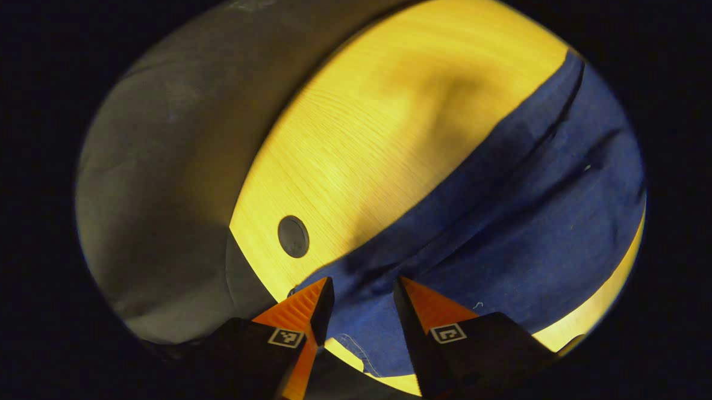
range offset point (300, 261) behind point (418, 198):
7cm.
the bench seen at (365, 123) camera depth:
15cm.
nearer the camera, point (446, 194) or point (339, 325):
Point (446, 194).
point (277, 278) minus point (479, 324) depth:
18cm.
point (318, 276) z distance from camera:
19cm.
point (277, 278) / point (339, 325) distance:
11cm.
